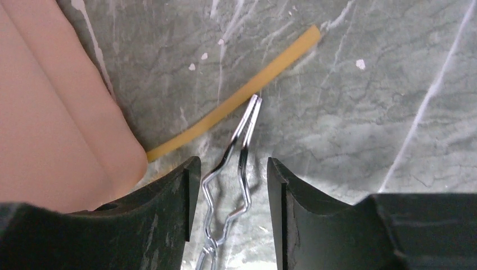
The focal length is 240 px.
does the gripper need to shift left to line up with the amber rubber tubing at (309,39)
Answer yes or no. no
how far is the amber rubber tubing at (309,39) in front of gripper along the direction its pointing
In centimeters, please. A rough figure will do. Still 3 cm.
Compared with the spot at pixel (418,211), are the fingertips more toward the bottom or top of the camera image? The fingertips are closer to the top edge than the spot at pixel (418,211).
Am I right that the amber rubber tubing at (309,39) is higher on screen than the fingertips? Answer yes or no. Yes.
